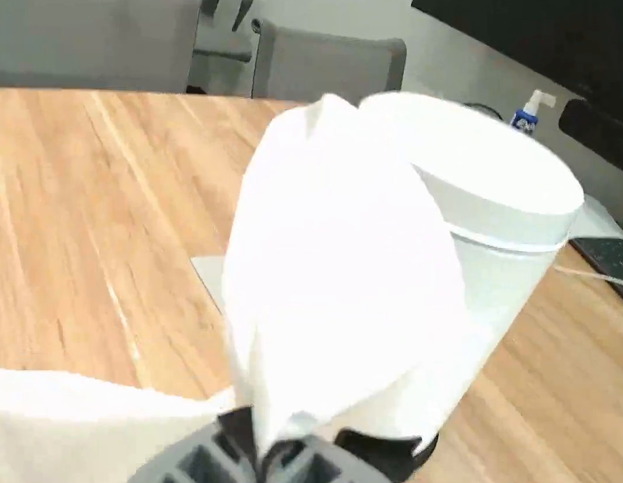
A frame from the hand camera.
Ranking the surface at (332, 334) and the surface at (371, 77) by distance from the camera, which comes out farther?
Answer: the surface at (371, 77)
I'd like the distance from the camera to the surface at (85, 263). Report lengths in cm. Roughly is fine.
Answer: approximately 57 cm
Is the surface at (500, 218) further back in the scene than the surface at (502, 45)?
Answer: no
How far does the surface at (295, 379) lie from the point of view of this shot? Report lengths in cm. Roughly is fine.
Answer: approximately 11 cm
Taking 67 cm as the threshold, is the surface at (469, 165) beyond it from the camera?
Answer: no
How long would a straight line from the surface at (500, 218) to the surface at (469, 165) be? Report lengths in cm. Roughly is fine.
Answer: approximately 4 cm
